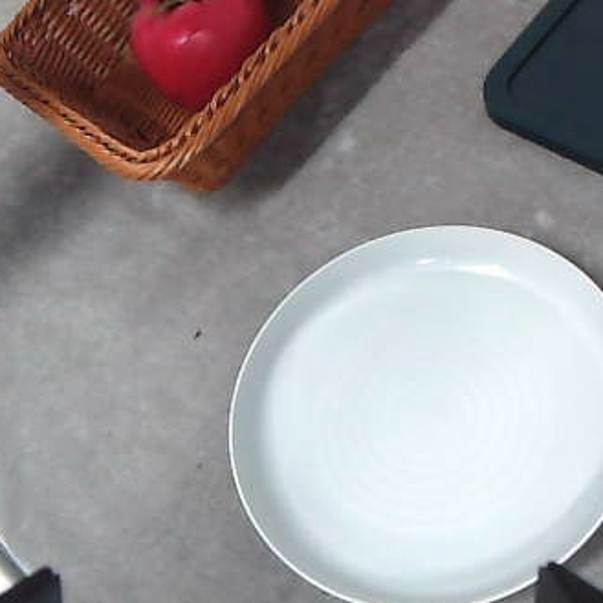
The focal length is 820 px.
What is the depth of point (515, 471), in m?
0.359
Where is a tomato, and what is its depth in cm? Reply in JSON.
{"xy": [200, 19], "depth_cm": 44.6}
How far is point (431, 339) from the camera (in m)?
0.396
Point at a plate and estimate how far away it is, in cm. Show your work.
Pixel: (437, 404)
Opposite edges: (289, 565), (582, 272)
Span in pixels = sqrt((582 - 289)^2 + (565 - 272)^2) = 414 px
True span ≈ 18.4 cm
Distance = focal length * true span / span in pixels = 820 * 18.4 / 414 = 36.4 cm
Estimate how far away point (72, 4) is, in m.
0.524
